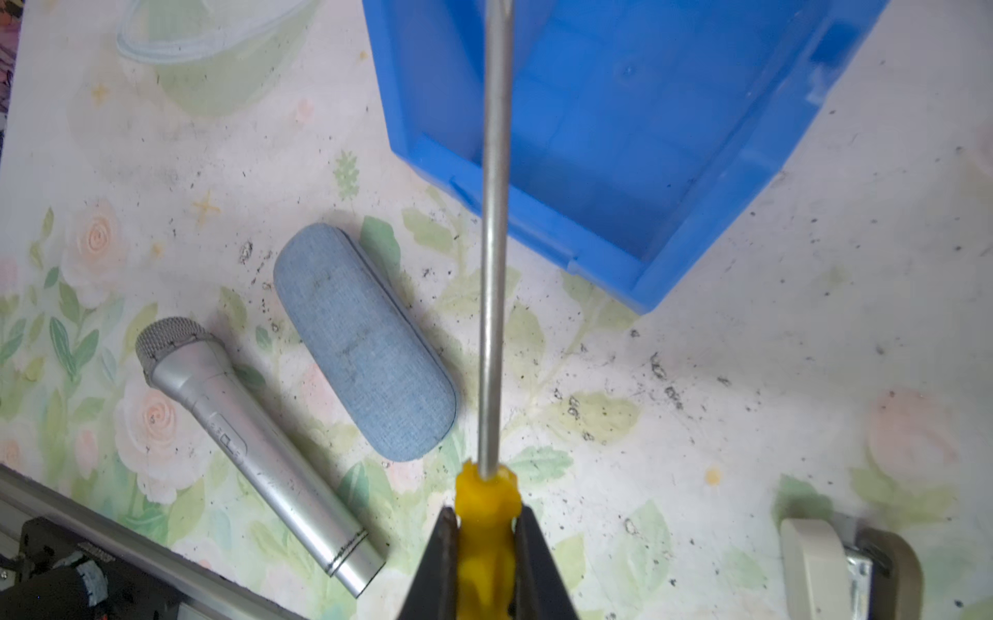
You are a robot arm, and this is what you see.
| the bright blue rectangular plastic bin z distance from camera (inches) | 8 |
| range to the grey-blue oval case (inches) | 8 |
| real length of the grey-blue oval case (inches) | 6 |
